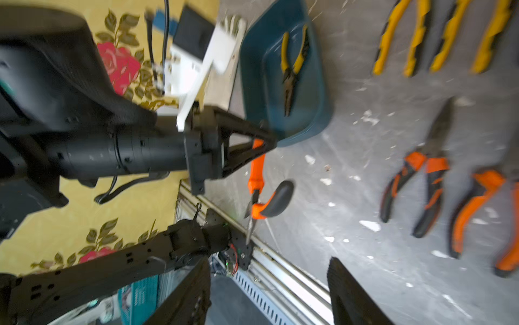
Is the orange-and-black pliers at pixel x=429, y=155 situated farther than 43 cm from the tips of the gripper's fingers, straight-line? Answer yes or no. no
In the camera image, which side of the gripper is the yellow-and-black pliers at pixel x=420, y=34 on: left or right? right
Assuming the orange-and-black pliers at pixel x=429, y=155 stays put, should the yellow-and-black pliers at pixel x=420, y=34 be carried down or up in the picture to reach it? down
